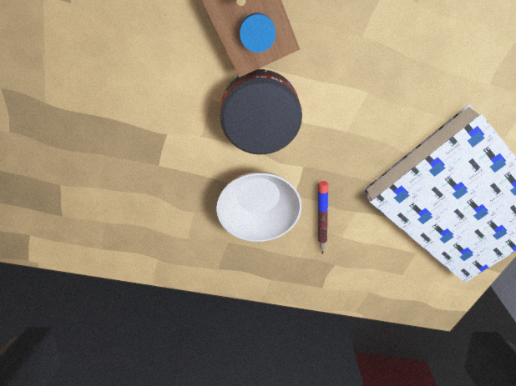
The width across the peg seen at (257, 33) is 3.3 centimeters.
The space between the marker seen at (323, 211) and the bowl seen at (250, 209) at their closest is 3.1 centimeters.
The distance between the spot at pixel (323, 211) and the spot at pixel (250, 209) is 9.3 centimeters.
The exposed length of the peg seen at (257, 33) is 1.0 centimeters.
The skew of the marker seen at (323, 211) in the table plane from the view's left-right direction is 85°.
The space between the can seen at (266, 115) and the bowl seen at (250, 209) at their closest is 2.3 centimeters.
